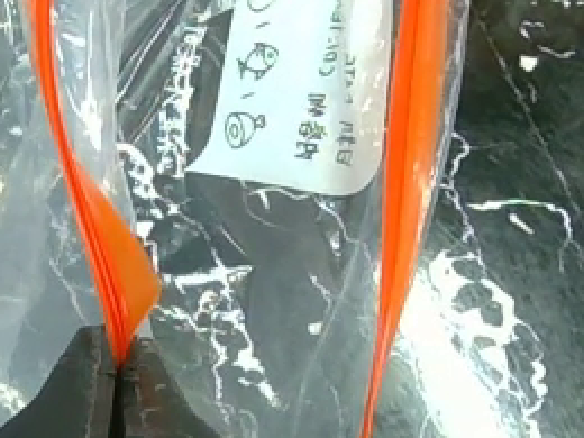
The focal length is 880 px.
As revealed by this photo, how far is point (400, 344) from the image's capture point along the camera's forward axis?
0.366 meters

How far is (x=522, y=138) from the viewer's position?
0.373 metres

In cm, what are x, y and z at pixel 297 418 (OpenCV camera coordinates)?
(0.2, 8.2, 36.3)

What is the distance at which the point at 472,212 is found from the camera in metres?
0.371

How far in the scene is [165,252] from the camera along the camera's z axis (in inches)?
14.34

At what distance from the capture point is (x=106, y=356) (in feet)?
0.439

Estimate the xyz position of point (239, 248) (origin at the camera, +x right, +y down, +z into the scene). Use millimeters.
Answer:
(-23, 12, 365)

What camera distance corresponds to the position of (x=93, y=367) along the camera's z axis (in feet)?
0.412

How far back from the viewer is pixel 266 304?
0.365 meters

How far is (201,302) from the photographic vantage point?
0.364m

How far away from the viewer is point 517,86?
375mm
